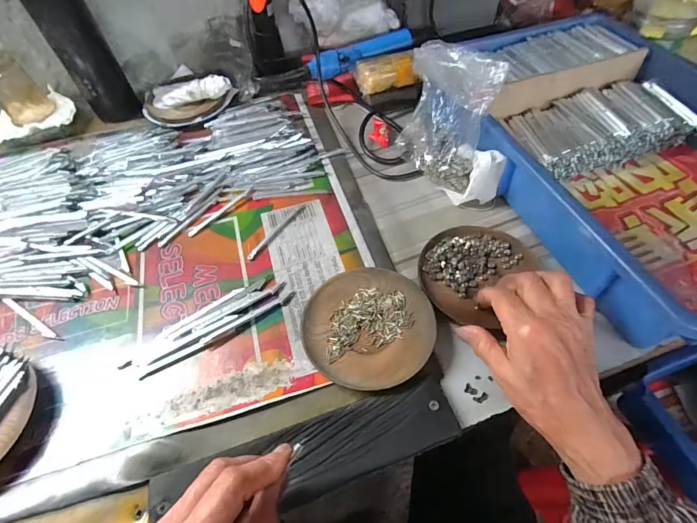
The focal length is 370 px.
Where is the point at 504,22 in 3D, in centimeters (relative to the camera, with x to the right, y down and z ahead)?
(25.7, -39.4, 60.3)

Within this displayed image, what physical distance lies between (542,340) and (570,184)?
0.26m

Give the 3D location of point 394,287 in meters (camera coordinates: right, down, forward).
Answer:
(0.044, 0.025, 0.352)

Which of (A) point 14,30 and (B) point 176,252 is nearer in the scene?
(B) point 176,252

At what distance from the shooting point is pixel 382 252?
0.39 metres

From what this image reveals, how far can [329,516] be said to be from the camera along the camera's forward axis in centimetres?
77.7

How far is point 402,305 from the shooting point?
0.34 meters

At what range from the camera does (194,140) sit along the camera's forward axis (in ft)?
1.61

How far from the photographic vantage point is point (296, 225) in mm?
418

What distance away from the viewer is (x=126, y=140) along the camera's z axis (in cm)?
50.0

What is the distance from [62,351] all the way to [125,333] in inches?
2.24

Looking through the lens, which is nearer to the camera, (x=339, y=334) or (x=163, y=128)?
(x=339, y=334)

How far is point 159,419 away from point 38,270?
0.23m

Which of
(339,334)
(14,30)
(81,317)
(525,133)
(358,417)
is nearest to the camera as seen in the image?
(358,417)

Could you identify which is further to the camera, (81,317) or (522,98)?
(522,98)

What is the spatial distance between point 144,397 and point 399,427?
0.21 m

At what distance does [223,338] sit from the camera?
33.9cm

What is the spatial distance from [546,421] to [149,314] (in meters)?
0.35

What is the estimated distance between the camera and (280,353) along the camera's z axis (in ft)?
1.08

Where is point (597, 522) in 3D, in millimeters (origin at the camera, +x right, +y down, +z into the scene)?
(162, 170, 239)

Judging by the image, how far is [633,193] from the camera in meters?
0.42

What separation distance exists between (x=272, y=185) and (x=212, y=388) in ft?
0.81

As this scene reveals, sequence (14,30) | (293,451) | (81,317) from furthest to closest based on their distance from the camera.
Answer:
(14,30) → (81,317) → (293,451)
